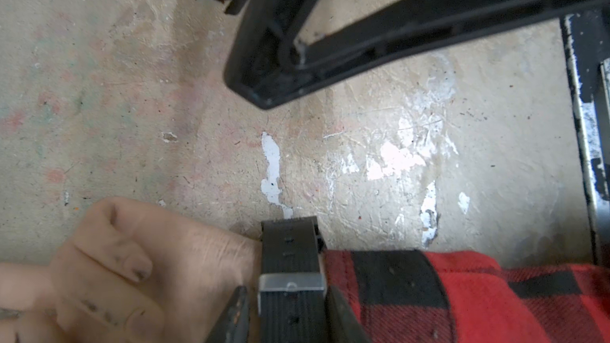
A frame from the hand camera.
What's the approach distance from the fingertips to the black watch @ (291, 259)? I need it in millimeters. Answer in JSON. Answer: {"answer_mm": 7}
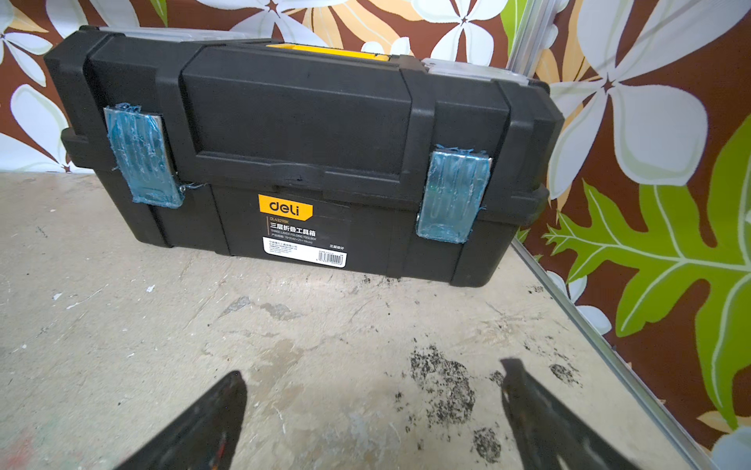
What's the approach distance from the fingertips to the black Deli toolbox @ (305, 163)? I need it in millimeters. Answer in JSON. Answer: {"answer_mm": 156}
